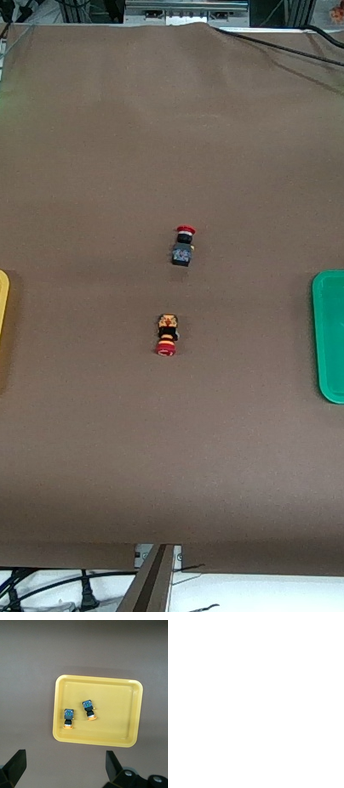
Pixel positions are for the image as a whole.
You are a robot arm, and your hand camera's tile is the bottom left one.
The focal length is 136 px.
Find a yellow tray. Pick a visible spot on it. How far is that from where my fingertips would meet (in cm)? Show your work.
Where the fingertips would meet: at (67, 753), depth ~ 16.4 cm
Yellow tray: at (128, 735), depth ~ 55.4 cm
Forward = object depth - fingertip depth = 55.4 - 16.4 = 39.0 cm
Right of the fingertips ~ 22.3 cm
Down from the fingertips ~ 6.8 cm
Distance = sqrt(forward**2 + right**2 + down**2) = sqrt(39.0**2 + 22.3**2 + 6.8**2) = 45.4 cm
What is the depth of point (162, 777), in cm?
9.7
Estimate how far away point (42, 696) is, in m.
0.560
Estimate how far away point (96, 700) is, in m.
0.550
